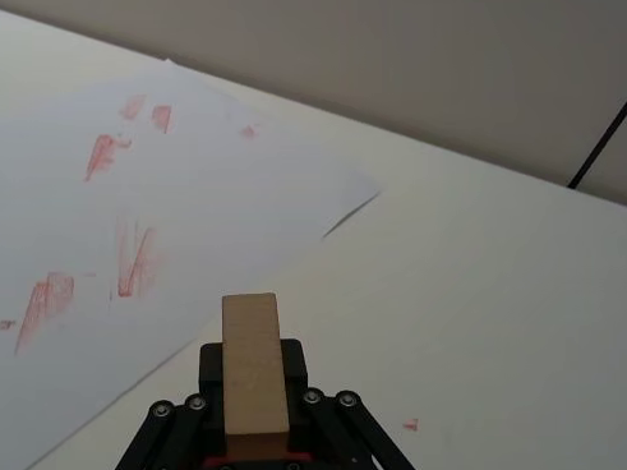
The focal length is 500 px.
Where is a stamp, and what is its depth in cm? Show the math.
Pixel: (252, 359)
Edge pixels: (222, 378), (284, 375)
Apparent size = sqrt((284 - 222)**2 + (378 - 375)**2) = 62 px
True size ~ 1.8 cm
Depth = focal length * true size / apparent size = 500 * 1.8 / 62 = 14.5 cm
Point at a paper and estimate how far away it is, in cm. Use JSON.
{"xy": [264, 196], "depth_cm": 30.5}
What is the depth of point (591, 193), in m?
0.351
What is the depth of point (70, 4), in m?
0.421
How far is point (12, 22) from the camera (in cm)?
43.1
